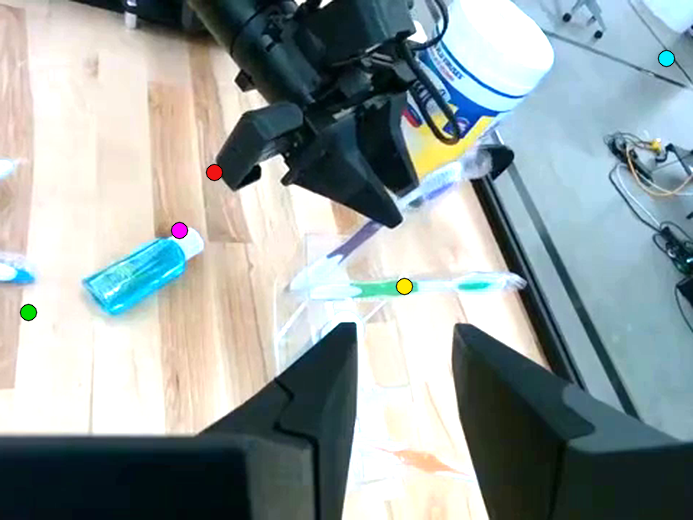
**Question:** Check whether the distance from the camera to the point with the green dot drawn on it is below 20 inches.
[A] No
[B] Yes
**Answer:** B

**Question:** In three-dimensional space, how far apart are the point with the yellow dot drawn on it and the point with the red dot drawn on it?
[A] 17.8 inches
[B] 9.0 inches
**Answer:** B

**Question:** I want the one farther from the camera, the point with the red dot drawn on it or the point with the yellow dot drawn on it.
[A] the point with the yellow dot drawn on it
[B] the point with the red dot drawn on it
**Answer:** B

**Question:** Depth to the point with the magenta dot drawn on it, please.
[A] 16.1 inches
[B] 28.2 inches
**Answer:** A

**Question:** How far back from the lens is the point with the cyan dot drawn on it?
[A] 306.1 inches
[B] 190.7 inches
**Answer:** B

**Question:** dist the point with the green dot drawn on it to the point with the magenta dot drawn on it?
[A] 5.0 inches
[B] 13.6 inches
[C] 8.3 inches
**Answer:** A

